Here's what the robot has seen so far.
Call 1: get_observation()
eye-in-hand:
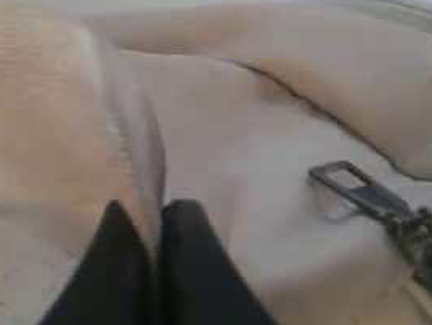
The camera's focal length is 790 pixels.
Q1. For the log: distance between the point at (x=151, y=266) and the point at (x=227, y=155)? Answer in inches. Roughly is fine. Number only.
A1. 9

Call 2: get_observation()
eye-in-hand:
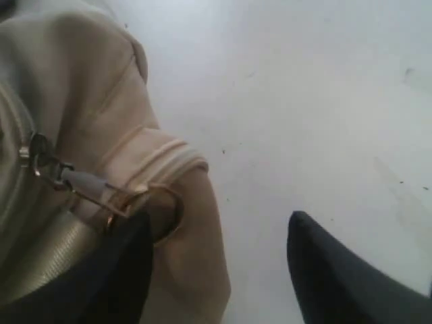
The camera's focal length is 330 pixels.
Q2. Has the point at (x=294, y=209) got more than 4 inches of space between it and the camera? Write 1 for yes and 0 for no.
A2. 1

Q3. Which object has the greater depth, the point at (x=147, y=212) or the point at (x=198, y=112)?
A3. point at (x=198, y=112)

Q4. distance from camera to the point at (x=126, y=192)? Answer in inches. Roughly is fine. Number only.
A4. 5

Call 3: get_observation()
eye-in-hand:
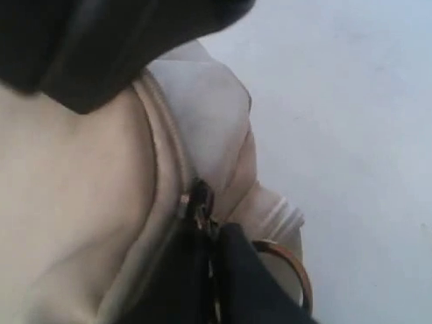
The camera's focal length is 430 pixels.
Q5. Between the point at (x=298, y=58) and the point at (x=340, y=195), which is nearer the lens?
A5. point at (x=340, y=195)

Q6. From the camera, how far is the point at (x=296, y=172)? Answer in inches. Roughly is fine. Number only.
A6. 13

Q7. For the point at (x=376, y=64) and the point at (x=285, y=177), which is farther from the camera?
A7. point at (x=376, y=64)

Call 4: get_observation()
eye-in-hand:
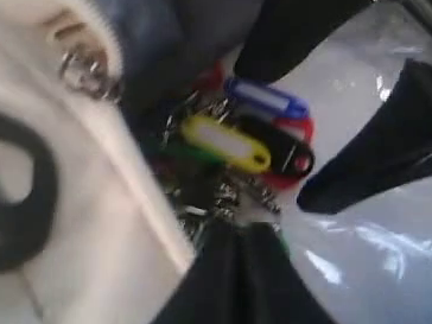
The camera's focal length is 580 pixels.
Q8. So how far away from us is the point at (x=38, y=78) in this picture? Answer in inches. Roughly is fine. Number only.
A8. 7

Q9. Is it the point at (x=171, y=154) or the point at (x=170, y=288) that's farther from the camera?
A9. point at (x=171, y=154)

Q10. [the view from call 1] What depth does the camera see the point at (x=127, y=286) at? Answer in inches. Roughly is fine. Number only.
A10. 4

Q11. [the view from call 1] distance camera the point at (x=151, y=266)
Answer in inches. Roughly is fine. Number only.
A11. 4

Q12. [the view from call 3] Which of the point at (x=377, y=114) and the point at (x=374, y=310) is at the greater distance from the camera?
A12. point at (x=377, y=114)

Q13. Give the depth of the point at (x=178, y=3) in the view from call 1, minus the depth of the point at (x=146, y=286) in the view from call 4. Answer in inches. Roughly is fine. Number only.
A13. 9

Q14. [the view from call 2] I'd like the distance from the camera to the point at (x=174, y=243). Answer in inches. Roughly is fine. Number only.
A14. 5

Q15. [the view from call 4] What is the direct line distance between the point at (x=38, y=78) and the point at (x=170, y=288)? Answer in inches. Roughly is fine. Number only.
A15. 3

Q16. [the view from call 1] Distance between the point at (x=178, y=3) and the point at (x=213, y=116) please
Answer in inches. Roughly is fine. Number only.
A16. 3

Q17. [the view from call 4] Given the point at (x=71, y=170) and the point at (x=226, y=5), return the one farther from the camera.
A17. point at (x=226, y=5)

